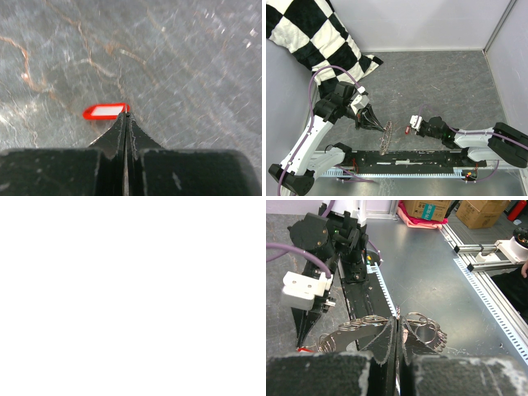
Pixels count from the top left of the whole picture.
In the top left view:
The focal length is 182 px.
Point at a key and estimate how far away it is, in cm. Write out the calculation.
Position in the image: (104, 112)
Opposite edges: (82, 113), (124, 111)
Size in pixels = sqrt((124 - 82)**2 + (113 - 111)**2) = 42 px
True size ~ 4.2 cm
Depth = focal length * true size / size in pixels = 182 * 4.2 / 42 = 18.2 cm
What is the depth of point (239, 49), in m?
0.247
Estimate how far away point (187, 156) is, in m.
0.033
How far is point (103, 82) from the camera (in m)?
0.195
